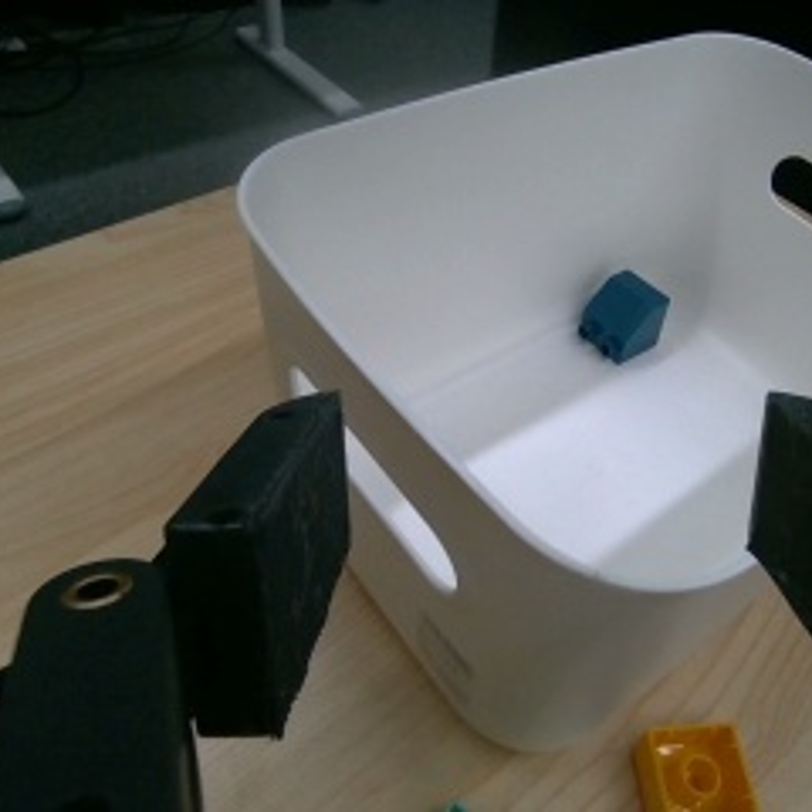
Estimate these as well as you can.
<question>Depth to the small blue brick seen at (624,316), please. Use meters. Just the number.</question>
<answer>0.374</answer>
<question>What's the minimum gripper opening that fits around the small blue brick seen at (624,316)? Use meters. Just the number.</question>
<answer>0.039</answer>
